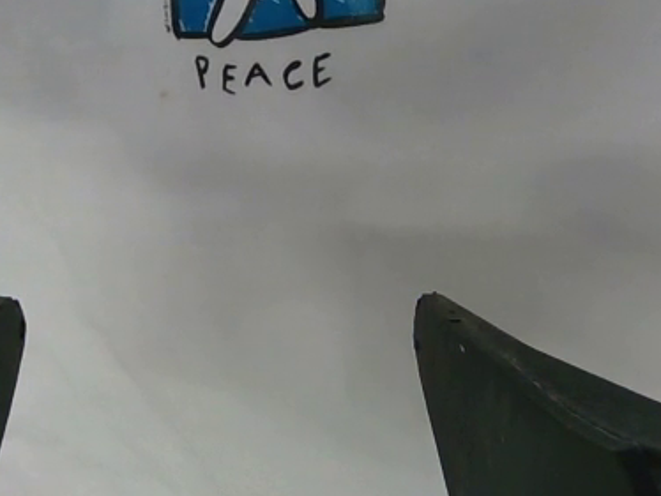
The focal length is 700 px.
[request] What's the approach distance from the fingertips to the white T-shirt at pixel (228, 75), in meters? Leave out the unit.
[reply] 0.092
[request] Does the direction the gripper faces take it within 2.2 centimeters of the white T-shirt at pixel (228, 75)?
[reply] Yes
